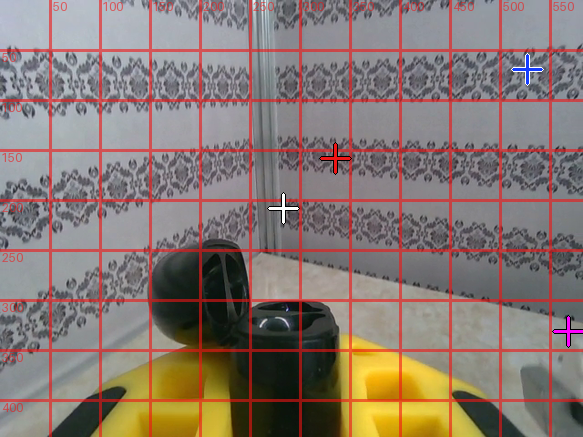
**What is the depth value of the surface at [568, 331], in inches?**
19.3 inches.

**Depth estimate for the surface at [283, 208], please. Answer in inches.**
31.3 inches.

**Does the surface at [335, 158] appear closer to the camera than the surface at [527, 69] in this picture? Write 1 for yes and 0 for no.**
0

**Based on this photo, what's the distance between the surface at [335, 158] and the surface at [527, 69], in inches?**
12.9 inches.

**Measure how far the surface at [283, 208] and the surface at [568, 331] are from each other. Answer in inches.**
20.9 inches.

